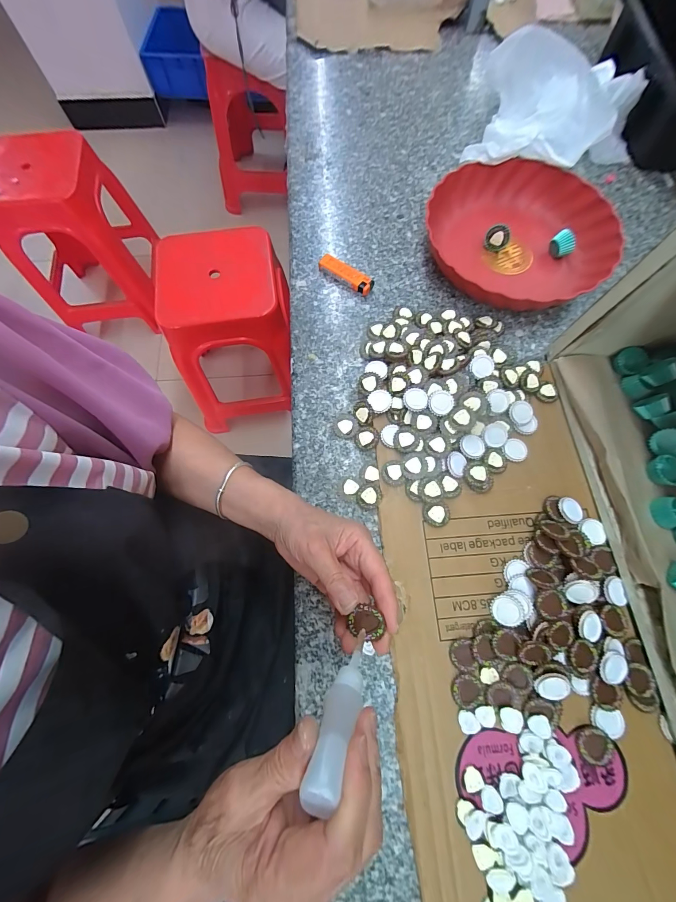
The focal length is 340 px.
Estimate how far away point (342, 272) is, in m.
0.450
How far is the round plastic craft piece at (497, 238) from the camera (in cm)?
46.5
